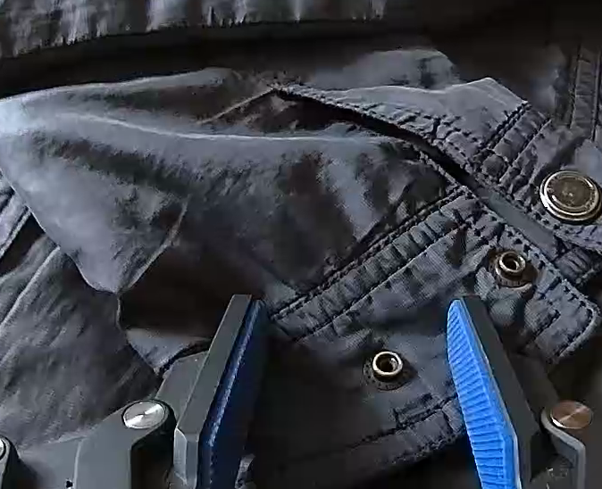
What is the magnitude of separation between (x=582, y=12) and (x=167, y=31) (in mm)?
175

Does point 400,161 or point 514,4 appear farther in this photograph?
point 514,4

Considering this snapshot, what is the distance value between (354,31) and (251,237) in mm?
92

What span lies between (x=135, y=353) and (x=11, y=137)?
0.215 feet

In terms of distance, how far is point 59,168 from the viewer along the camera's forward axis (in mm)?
127

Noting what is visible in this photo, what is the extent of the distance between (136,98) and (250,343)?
80 millimetres

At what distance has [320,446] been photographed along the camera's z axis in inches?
4.34

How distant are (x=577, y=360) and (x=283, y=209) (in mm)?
82

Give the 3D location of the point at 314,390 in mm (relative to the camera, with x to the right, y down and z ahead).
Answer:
(3, 32, 117)

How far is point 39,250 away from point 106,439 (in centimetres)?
8.0

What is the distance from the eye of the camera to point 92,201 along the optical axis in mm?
122

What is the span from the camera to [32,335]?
0.127 m

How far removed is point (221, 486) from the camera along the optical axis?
76 millimetres

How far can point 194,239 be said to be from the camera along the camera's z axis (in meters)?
0.122

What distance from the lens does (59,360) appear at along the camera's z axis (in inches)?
4.93

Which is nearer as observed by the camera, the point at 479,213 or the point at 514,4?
the point at 479,213

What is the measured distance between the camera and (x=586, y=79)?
185 millimetres

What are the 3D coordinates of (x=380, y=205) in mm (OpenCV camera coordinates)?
(19, -9, 135)

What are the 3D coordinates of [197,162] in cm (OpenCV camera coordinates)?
(-2.4, -1.9, 12.6)

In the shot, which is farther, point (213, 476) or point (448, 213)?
point (448, 213)

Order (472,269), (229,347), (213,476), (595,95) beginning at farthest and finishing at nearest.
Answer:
(595,95) → (472,269) → (229,347) → (213,476)

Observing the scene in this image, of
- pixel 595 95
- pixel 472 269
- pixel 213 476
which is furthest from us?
pixel 595 95

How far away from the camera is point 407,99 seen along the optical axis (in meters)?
0.156
